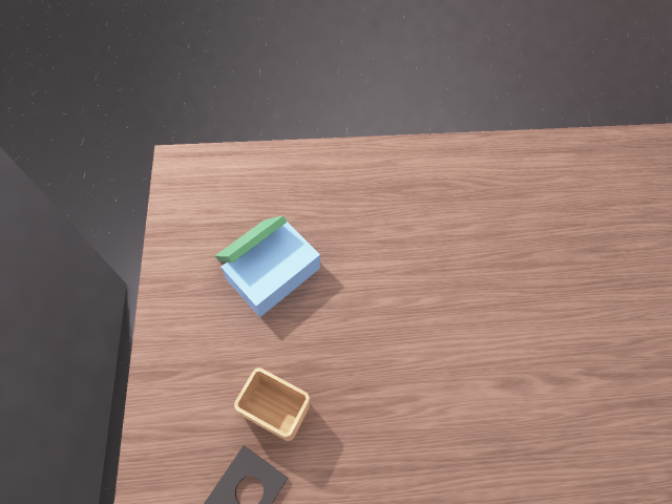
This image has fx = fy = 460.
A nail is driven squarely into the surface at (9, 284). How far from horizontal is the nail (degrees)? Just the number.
0

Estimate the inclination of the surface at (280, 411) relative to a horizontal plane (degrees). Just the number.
0

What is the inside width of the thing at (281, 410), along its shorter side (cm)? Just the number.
5.6

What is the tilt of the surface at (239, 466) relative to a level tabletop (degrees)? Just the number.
0

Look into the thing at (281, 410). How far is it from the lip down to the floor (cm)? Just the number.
6.0

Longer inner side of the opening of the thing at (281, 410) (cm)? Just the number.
8.2

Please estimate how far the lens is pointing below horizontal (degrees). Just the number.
63

